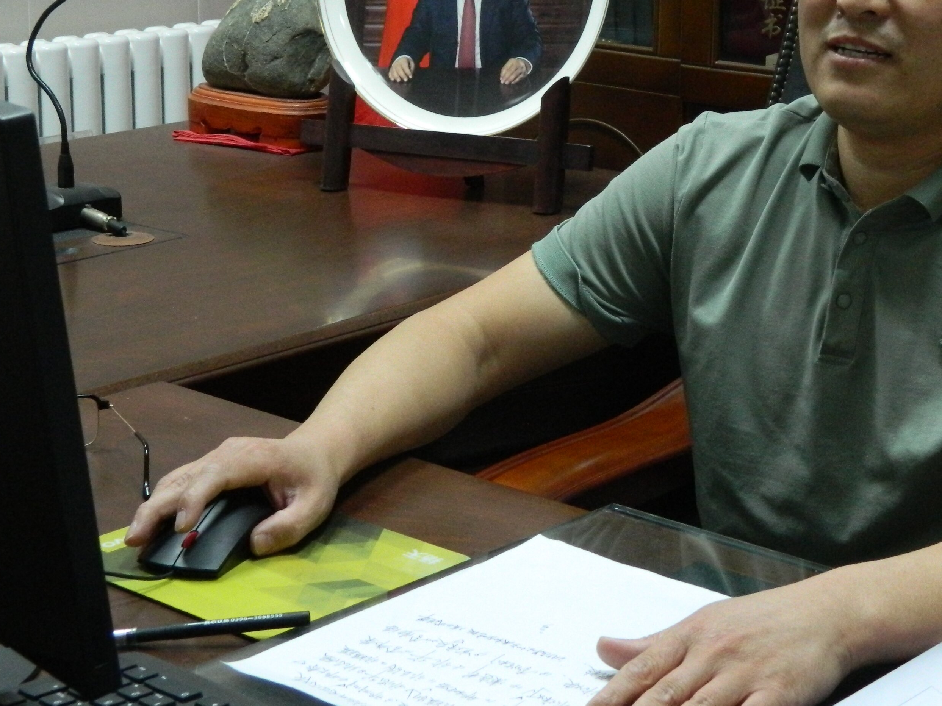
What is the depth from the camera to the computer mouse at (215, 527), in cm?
151.7
